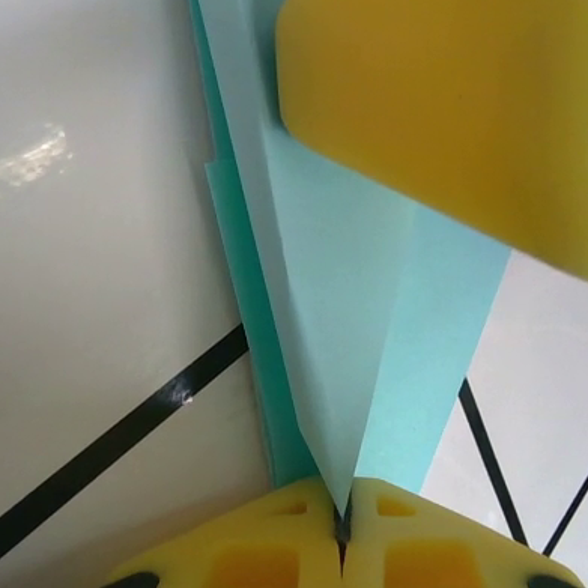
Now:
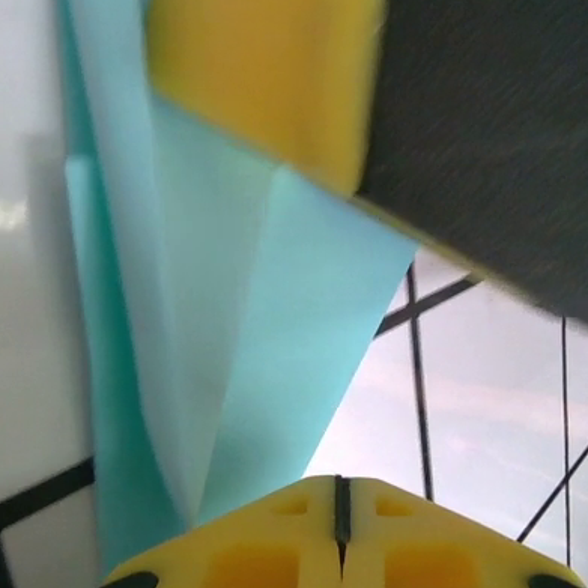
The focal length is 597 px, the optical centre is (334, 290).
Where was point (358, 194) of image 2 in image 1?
moved
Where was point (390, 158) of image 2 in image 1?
moved
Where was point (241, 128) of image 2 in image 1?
moved
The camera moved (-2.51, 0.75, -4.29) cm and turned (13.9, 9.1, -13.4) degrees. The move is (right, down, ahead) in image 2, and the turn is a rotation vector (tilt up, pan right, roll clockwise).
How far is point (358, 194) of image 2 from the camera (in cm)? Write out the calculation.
Same point in image 1: it moved, so can't triangulate
Depth ≈ 6.3 cm
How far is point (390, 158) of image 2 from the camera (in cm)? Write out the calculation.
Same point in image 1: it moved, so can't triangulate
Depth ≈ 6.2 cm
